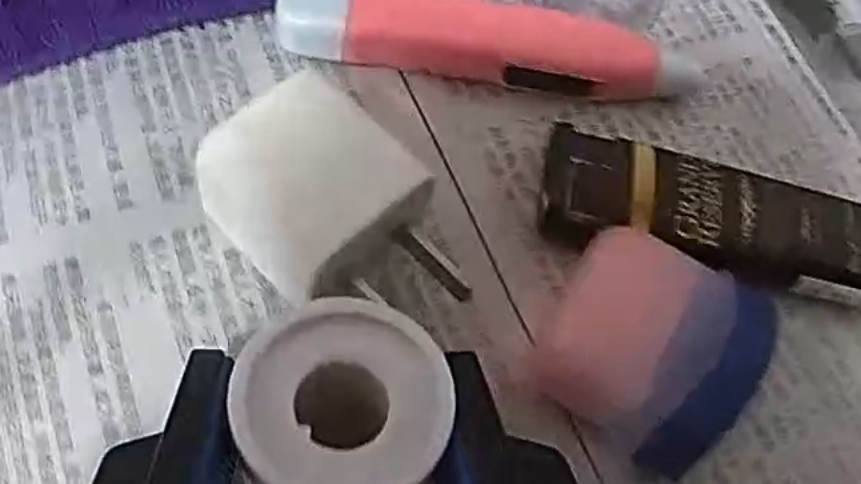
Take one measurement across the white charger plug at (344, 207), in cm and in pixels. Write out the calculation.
True size ~ 2.9 cm
Edges: (268, 281), (407, 148)
Size in pixels = sqrt((407 - 268)**2 + (281 - 148)**2) = 192 px
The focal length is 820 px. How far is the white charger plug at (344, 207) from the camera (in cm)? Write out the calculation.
Distance from the camera = focal length * true size / size in pixels = 820 * 2.9 / 192 = 12.4 cm
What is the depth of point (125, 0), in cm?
15.4
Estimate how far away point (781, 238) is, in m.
0.136
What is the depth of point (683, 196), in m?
0.140
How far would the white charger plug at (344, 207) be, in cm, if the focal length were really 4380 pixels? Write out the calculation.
Distance from the camera = focal length * true size / size in pixels = 4380 * 2.9 / 192 = 66.2 cm
